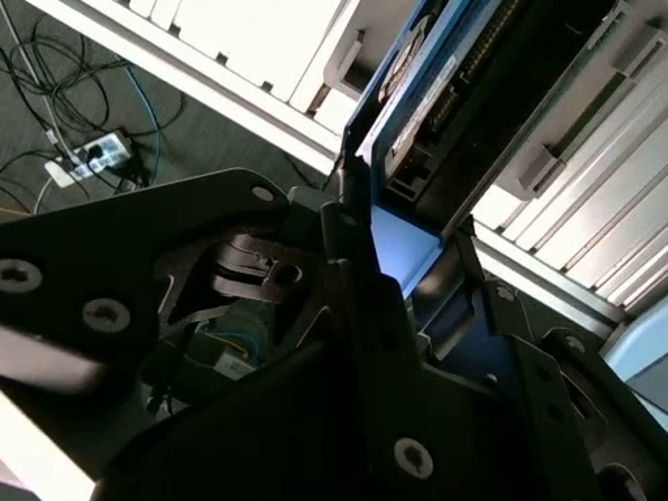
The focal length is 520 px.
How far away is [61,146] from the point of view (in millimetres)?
1342

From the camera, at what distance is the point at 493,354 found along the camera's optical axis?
10.0cm

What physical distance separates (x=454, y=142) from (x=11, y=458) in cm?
10.9

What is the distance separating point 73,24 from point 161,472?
43.1 cm

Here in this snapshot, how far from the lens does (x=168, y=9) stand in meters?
0.387

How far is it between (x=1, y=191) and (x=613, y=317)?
152.7 centimetres

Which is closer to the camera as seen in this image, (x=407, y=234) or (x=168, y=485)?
(x=168, y=485)

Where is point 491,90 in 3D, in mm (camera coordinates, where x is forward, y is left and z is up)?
(123, -38, 39)

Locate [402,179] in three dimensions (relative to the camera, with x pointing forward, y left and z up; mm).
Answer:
(135, -18, 19)

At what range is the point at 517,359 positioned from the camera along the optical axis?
0.092 meters

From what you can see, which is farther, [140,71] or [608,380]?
[140,71]

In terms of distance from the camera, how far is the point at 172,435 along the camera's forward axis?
0.063 meters

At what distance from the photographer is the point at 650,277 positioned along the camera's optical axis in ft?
1.563

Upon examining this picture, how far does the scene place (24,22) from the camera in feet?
3.960

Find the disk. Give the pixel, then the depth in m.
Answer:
(496, 54), 0.120 m

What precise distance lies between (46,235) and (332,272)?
47 millimetres

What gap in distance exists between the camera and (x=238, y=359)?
1.693 metres

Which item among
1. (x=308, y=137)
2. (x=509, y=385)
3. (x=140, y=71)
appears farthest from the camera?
(x=140, y=71)
